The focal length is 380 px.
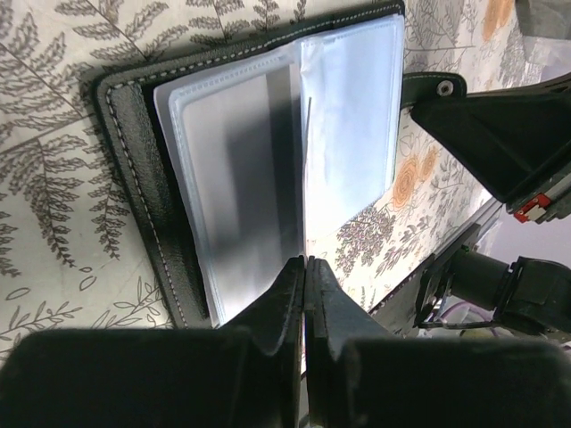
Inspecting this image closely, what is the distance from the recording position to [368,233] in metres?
0.26

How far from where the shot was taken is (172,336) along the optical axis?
33 mm

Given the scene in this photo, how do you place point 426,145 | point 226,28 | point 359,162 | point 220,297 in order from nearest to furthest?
1. point 226,28
2. point 220,297
3. point 359,162
4. point 426,145

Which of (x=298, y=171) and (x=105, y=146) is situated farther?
(x=298, y=171)

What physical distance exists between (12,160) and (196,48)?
2.26 inches

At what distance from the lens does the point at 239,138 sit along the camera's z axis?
131 mm

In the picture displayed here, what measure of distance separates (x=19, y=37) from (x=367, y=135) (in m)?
0.15

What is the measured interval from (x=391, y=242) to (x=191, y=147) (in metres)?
0.22

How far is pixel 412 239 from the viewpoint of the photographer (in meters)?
0.34

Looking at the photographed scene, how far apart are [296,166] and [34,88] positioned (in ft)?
0.31

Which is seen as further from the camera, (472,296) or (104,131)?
(472,296)

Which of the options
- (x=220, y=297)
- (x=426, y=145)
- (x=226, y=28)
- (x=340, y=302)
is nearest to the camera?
(x=340, y=302)

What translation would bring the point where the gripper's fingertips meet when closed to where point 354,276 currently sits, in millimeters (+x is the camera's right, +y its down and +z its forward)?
(40, 23, 114)

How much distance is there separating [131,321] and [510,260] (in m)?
0.77

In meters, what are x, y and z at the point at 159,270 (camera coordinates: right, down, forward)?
(-0.041, 0.019, 0.129)

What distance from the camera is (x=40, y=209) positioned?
0.10m

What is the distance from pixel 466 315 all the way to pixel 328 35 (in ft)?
1.50

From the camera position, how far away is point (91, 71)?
9.7 cm

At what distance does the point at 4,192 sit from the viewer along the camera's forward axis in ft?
0.30

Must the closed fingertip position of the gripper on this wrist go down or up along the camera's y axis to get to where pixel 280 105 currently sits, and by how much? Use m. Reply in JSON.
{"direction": "up", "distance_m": 0.060}

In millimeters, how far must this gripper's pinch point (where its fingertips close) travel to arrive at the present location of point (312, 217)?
44

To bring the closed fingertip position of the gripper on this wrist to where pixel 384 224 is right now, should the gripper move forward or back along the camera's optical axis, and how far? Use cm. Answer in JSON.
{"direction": "forward", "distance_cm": 12.6}

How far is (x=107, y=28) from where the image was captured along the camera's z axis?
9.6 cm

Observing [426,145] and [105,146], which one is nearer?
[105,146]

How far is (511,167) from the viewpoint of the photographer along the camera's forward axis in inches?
8.32

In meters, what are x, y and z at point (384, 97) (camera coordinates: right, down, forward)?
(0.051, -0.060, 0.194)

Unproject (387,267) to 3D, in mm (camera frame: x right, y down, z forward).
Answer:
(84, 45, 310)
